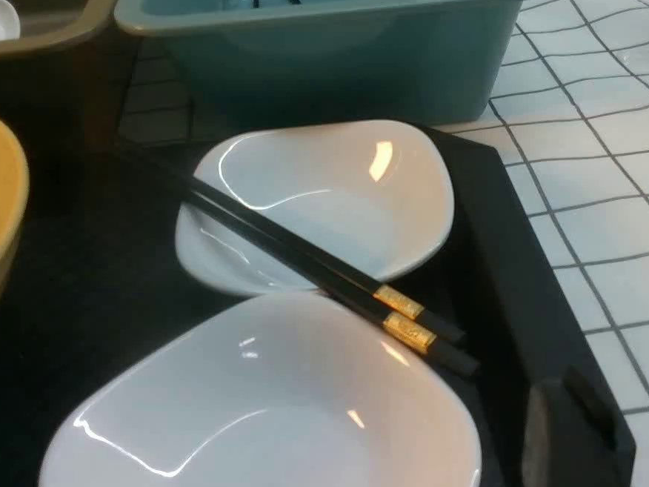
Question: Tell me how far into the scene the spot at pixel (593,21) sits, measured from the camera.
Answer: about 18.0in

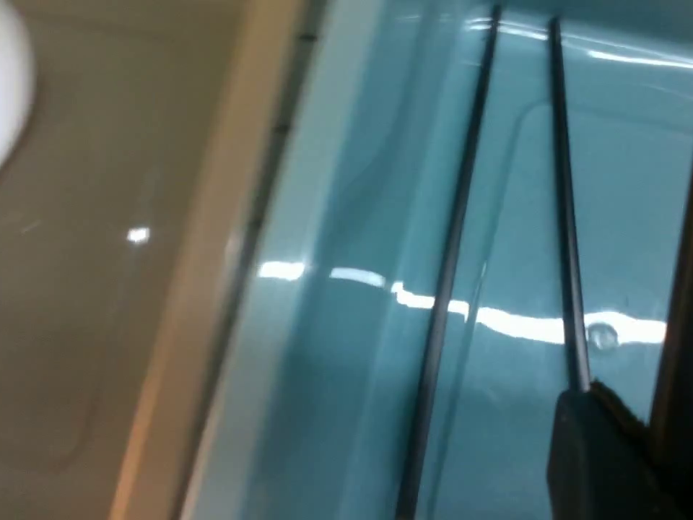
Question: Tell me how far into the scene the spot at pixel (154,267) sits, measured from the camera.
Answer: about 10.7in

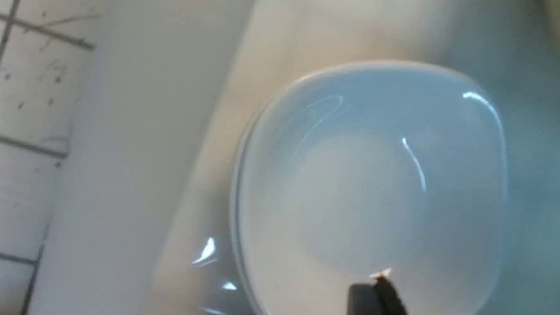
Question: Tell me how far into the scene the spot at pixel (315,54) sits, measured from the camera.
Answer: about 10.8in

